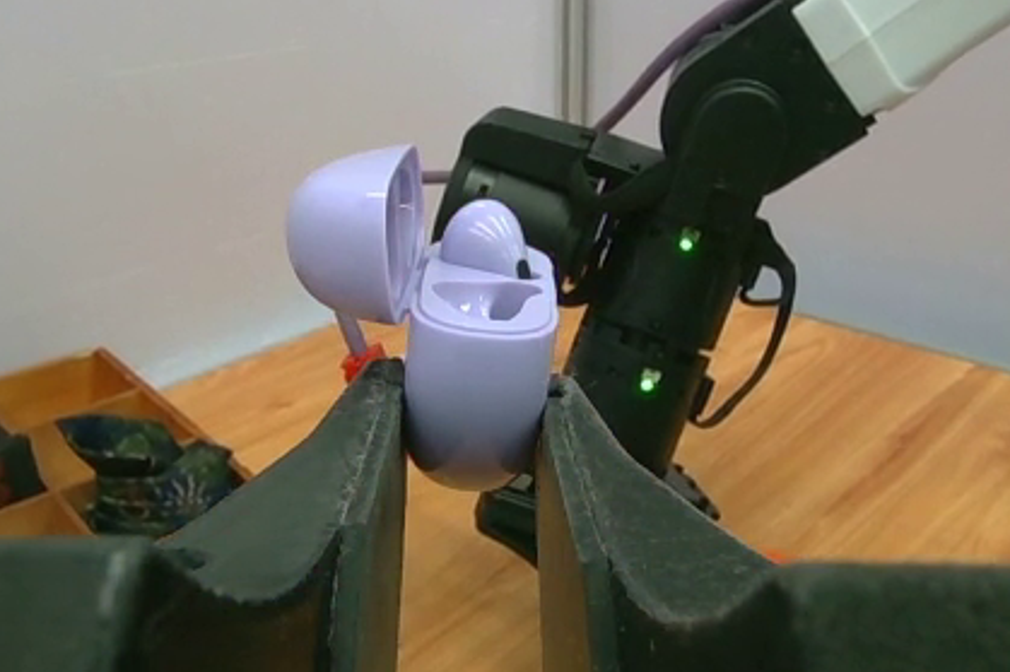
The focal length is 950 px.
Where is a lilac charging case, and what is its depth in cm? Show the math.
Location: (480, 319)
Edge pixels: (352, 156), (534, 443)
Apparent size = sqrt((534 - 352)^2 + (443 - 156)^2) = 340 px
Real size: about 4.7 cm
Depth = focal length * real size / apparent size = 950 * 4.7 / 340 = 13.1 cm
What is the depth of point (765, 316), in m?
0.822
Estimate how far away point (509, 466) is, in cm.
12.6
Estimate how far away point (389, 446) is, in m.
0.110
